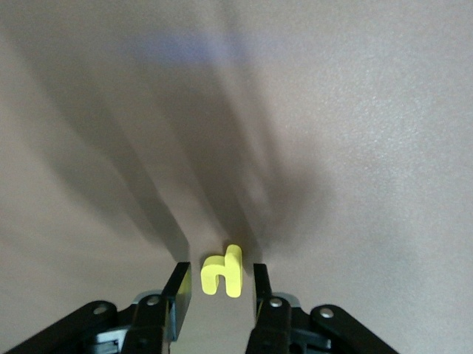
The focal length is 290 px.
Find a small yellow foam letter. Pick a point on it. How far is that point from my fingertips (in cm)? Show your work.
Where the fingertips would meet: pixel (220, 288), depth ≈ 16.4 cm
Small yellow foam letter: pixel (229, 265), depth ≈ 15.3 cm
Forward = object depth - fingertip depth = 15.3 - 16.4 = -1.1 cm
Right of the fingertips ≈ 0.5 cm
Down from the fingertips ≈ -1.6 cm
Straight-line distance = sqrt(forward^2 + right^2 + down^2) = sqrt((-1.1)^2 + 0.5^2 + (-1.6)^2) = 2.0 cm
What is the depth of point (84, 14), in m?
0.12
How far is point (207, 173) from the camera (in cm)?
14.0
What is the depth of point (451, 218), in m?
0.13
